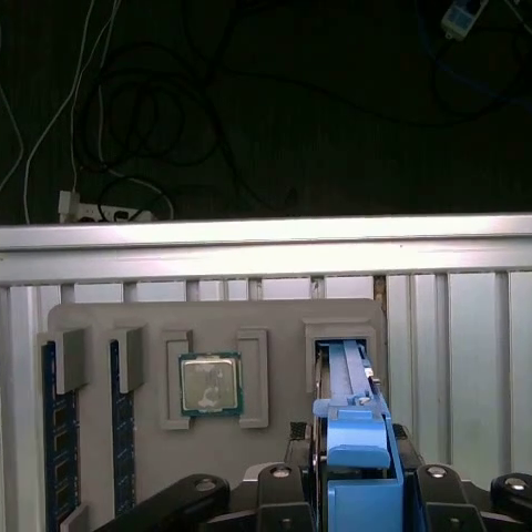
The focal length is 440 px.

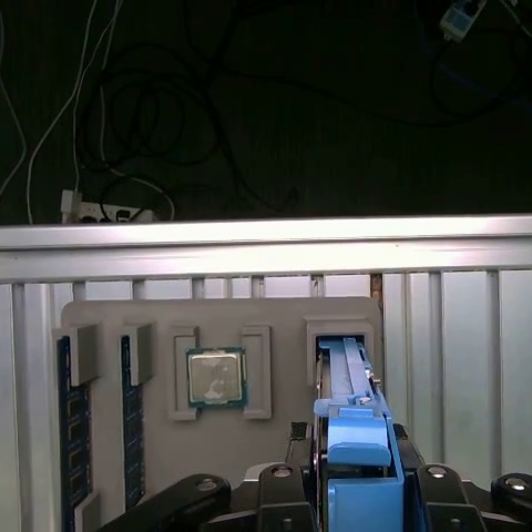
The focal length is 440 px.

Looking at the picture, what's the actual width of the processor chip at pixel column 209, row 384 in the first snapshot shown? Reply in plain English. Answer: The width of the processor chip at pixel column 209, row 384 in the first snapshot shown is 1.4 inches.
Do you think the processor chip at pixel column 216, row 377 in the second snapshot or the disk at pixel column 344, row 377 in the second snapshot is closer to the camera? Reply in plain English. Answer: Of the two, the processor chip at pixel column 216, row 377 in the second snapshot and the disk at pixel column 344, row 377 in the second snapshot, the one nearest the camera is the disk.
